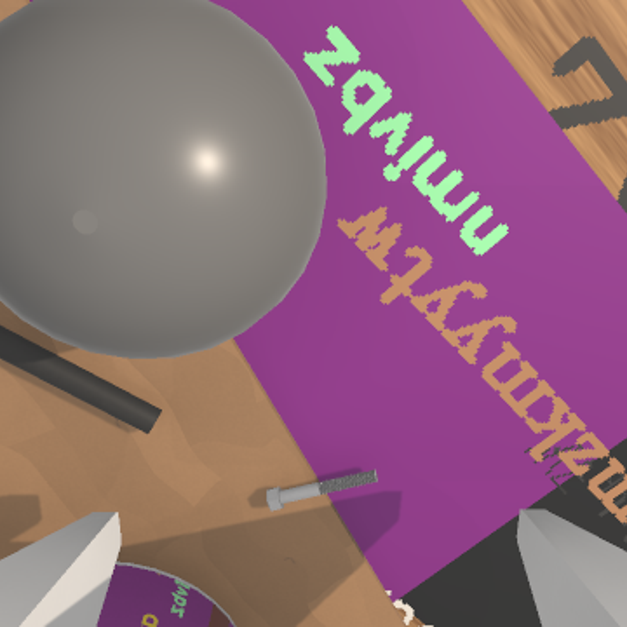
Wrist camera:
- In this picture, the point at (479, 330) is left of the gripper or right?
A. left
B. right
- B. right
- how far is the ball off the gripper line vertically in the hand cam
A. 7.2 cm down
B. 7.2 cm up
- B. 7.2 cm up
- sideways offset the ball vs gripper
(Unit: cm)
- 2.0 cm to the left
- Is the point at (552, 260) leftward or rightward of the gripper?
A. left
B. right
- B. right
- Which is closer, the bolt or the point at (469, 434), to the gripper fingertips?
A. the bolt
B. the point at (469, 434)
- A. the bolt
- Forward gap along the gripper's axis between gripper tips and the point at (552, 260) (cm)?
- 2.1 cm
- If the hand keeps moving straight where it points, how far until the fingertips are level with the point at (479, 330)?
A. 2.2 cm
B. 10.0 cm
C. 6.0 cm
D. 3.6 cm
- A. 2.2 cm
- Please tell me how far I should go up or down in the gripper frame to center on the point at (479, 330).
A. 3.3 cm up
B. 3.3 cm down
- A. 3.3 cm up
